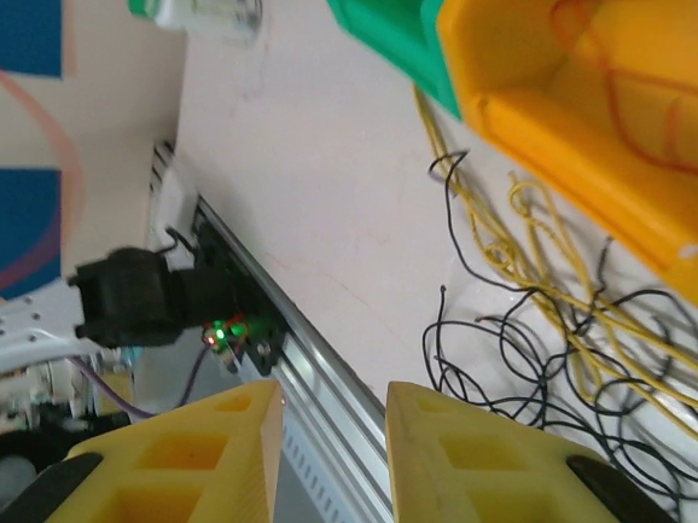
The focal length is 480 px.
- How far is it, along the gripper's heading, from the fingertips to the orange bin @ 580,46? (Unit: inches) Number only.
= 5.8
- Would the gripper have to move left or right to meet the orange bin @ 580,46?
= right
